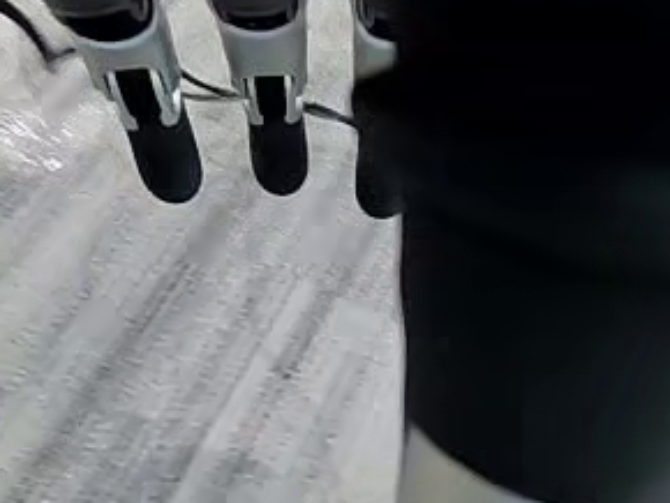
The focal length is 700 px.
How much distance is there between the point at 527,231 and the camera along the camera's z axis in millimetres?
69

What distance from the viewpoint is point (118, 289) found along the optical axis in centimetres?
59.8

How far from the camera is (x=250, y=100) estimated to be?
0.608ft

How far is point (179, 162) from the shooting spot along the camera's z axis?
0.597 ft

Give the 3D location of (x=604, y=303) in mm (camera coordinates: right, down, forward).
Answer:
(26, 5, 69)

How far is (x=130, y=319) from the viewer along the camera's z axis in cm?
58.4

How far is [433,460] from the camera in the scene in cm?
8.5

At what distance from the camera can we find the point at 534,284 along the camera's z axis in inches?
2.78

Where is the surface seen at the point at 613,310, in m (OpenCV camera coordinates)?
(0.027, 0.006, 0.069)

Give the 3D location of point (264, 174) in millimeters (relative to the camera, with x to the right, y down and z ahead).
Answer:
(-21, -22, 208)

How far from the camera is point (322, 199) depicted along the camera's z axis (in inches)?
26.27

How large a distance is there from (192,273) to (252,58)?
1.517 ft

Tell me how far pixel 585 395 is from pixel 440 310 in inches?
0.70

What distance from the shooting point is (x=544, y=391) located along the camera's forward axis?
0.244 ft
